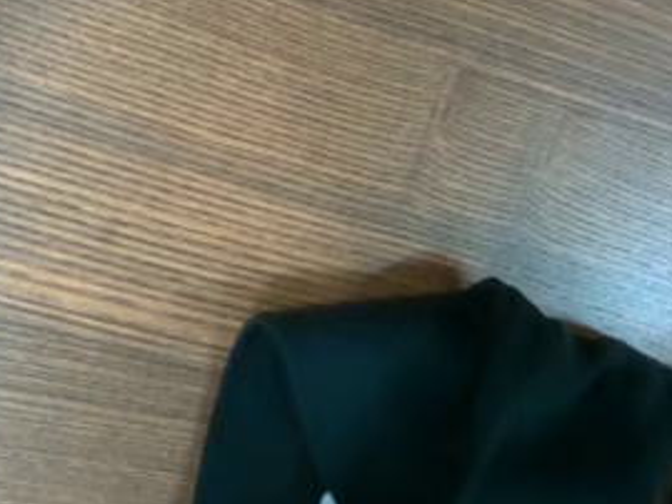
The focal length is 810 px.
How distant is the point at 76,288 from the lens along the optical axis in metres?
0.210

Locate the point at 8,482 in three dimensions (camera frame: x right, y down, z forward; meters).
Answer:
(-0.089, 0.063, 0.217)

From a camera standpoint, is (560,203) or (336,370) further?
(560,203)

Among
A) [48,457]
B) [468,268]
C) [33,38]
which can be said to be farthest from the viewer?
[468,268]

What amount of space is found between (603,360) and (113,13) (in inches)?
6.90

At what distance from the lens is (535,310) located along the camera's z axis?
24.2cm

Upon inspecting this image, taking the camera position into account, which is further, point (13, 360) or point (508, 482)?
point (508, 482)

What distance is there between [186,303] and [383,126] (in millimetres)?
73

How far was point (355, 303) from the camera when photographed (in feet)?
0.768

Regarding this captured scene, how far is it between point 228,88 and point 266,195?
0.031m

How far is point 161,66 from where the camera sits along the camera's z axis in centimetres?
20.4

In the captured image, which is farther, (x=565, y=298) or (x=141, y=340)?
(x=565, y=298)

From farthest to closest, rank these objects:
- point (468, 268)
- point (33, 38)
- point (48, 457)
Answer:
1. point (468, 268)
2. point (48, 457)
3. point (33, 38)

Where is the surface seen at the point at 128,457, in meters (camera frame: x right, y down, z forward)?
(-0.058, 0.057, 0.225)

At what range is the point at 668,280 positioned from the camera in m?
0.263

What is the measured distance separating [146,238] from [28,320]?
0.037 metres

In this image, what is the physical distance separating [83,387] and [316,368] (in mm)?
63

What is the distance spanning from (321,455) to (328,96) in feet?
0.331

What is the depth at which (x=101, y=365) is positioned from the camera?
0.217m

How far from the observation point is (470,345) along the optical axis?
0.231 meters

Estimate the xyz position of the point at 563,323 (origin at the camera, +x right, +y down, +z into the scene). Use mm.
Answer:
(69, 22, 254)

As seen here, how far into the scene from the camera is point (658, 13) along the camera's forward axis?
24.1cm

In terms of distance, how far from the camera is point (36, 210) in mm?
203
